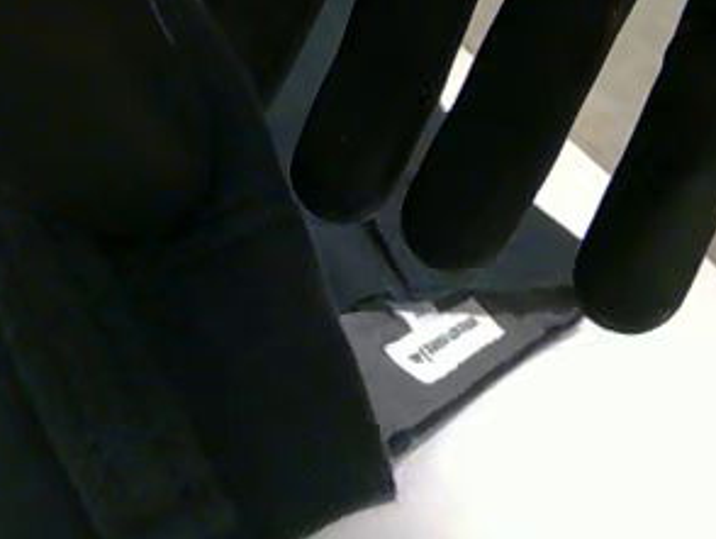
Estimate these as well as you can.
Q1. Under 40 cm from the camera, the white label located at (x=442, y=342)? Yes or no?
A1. Yes

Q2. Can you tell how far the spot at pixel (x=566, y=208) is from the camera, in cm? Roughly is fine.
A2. 53 cm

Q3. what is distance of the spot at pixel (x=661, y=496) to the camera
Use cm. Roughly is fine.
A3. 30 cm

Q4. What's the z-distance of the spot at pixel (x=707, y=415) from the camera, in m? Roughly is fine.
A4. 0.38 m

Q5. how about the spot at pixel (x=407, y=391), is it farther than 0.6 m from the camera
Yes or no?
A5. No

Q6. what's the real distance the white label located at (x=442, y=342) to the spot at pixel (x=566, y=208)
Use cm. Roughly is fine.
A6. 25 cm

